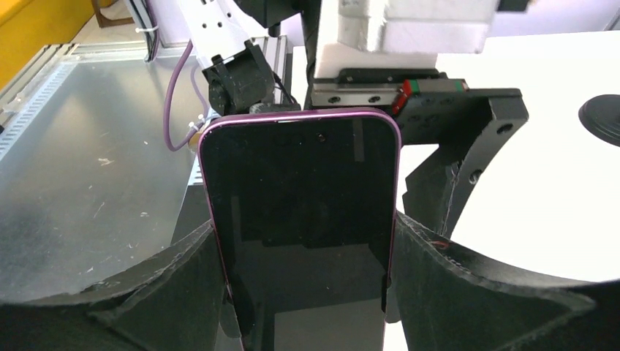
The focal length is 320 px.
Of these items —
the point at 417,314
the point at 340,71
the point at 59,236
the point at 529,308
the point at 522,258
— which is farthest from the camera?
the point at 59,236

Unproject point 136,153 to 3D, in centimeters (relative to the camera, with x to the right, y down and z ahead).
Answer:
(-28.6, -4.0, 51.5)

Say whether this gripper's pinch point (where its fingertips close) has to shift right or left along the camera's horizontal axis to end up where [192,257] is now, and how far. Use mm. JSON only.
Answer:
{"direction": "left", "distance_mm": 33}

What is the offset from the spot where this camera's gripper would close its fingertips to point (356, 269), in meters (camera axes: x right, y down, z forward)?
(0.020, 0.020, -0.020)

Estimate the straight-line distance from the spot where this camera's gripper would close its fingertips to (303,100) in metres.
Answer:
0.45

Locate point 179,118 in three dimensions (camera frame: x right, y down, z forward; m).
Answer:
(-0.237, -0.109, 0.570)

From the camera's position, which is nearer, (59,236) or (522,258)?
(522,258)

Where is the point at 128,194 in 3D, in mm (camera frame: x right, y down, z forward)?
(-270, 23, 464)

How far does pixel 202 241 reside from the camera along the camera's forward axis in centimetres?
10.4

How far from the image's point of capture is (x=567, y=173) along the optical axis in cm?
44.5

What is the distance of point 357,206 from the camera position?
116mm

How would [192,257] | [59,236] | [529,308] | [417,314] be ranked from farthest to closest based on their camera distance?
[59,236]
[417,314]
[192,257]
[529,308]

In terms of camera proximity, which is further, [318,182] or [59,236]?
[59,236]

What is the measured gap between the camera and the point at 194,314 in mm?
89

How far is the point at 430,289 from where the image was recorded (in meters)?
0.10

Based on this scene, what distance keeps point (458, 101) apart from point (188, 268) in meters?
0.14

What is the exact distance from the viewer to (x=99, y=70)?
0.68 metres

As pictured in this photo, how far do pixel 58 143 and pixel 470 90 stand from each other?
647 millimetres

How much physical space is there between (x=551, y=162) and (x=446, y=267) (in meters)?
0.48

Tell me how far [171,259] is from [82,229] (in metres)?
0.44

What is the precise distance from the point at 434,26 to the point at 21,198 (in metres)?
0.61

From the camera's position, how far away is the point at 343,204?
0.12 metres

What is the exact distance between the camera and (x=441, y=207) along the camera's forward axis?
0.613 feet

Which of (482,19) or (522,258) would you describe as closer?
(482,19)

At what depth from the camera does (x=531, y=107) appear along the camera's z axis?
0.54 metres

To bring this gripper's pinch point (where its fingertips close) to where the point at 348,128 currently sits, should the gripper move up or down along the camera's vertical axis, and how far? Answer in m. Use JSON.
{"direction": "up", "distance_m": 0.034}

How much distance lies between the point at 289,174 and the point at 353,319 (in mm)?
78
